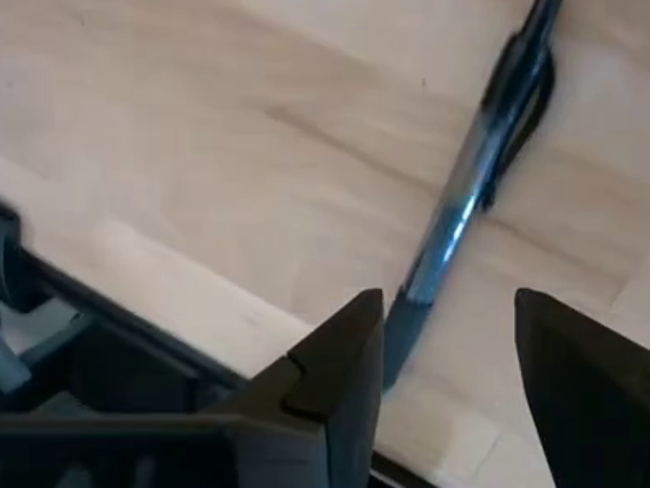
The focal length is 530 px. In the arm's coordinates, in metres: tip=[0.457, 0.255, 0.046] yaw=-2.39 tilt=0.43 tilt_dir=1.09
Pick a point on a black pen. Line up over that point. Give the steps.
Black pen: at (480, 173)
Spot straight below the gripper: (495, 224)
Offset right in the picture ≈ -0.004 m
Offset up in the picture ≈ 0.015 m
Picture right, in the arm's axes = (cos(yaw), sin(yaw)) = (cos(-2.39), sin(-2.39)) = (-0.731, -0.683)
Picture up, in the arm's axes = (-sin(yaw), cos(yaw)) = (0.683, -0.731)
Move = offset right × picture right + offset up × picture up = -0.004 × (-0.731, -0.683) + 0.015 × (0.683, -0.731) = (0.013, -0.008) m
Goal = tip + move = (0.457, 0.255) + (0.013, -0.008) = (0.470, 0.247) m
Distance to move = √(0.013² + (-0.008)²) = 0.015 m
Lined up to begin with (within 0.02 m)? 0.015 < 0.02, so yes
